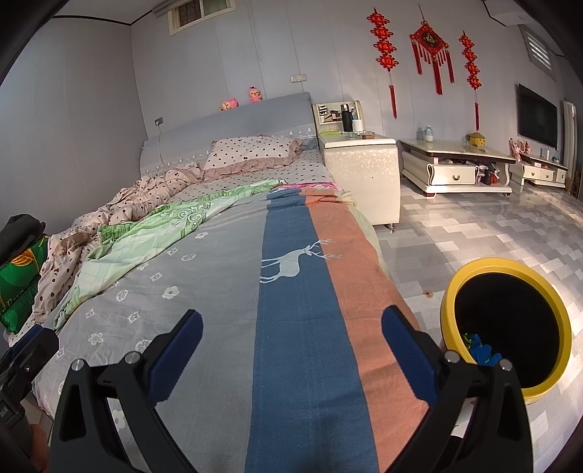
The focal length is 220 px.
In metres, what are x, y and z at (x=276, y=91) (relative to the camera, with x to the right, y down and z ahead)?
(-0.155, -1.643, 1.928)

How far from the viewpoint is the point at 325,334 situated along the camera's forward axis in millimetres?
294

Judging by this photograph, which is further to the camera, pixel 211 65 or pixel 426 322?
pixel 211 65

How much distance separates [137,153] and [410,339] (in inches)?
116.98

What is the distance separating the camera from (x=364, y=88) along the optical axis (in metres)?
1.827

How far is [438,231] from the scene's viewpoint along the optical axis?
1310 millimetres

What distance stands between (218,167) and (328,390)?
175.9 centimetres

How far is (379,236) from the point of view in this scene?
1.399 m

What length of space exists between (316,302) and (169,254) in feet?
1.688

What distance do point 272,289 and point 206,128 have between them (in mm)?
2184

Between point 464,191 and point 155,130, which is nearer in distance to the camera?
point 464,191

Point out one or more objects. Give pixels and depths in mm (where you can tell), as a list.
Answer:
- white deer motif (291,262): 452 mm
- grey patterned tile floor (491,225)
- white bedside cabinet (360,171): 1238 mm

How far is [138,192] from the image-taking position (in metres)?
1.528

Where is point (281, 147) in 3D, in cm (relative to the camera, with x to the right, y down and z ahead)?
(-7.4, -77.0, 160.0)

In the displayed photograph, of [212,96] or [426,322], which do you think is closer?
[426,322]

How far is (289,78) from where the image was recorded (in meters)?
1.840

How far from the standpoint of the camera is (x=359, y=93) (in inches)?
73.59

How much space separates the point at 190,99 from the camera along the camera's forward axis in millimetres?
1969
